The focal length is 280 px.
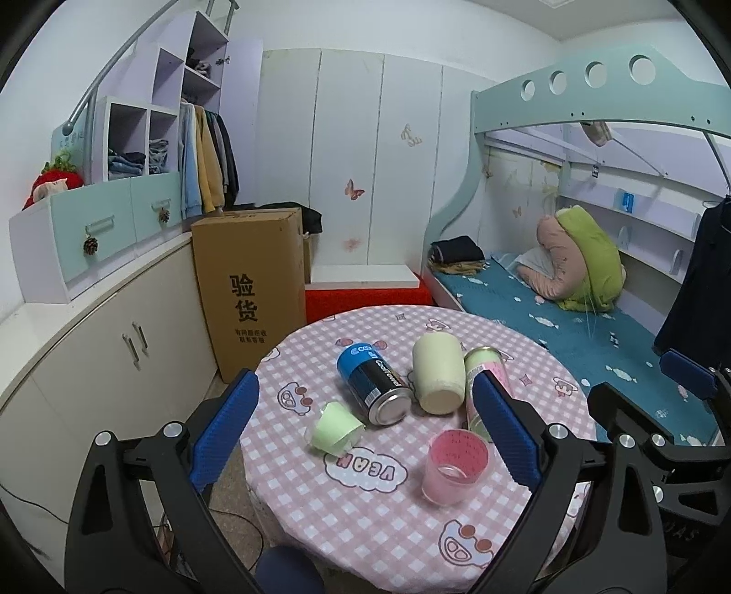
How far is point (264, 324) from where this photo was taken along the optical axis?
1.173 metres

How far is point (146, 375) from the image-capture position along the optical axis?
2.169 feet

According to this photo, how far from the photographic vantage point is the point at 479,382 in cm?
10.4

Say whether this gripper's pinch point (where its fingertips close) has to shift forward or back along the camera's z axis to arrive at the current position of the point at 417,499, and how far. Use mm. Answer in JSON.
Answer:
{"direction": "forward", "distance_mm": 107}

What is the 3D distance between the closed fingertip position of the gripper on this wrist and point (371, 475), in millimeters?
218

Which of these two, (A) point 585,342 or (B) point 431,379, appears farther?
(A) point 585,342

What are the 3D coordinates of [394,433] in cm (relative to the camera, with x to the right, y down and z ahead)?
(3.7, 17.8, 32.7)

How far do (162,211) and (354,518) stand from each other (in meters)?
1.176

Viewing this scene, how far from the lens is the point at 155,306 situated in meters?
0.747

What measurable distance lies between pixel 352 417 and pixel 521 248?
84.33 inches

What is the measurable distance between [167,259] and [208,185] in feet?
1.502

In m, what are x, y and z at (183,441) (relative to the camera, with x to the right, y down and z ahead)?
(-0.054, 0.044, 0.062)

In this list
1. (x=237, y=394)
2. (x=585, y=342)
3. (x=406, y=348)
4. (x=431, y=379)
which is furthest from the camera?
(x=585, y=342)

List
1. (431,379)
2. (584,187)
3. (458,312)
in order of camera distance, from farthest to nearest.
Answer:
(584,187) > (458,312) > (431,379)

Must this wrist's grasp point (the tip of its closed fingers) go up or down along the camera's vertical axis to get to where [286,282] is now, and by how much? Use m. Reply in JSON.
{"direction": "up", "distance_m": 0.082}

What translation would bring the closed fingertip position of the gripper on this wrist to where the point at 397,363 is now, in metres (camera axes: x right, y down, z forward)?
(0.053, 0.082, 0.331)

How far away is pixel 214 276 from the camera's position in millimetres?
1055

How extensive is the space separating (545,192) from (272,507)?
241.0cm

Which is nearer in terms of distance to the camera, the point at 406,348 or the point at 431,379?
the point at 431,379

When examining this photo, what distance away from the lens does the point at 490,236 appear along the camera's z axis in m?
1.894

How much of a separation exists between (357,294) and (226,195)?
3.076 feet

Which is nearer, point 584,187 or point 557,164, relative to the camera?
point 584,187

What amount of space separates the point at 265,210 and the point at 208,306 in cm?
51.1

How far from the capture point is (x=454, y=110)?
1.494 metres

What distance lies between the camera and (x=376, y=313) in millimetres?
617

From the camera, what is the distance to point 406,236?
6.014ft

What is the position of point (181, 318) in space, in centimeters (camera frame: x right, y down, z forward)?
(-72.6, 9.6, 92.9)
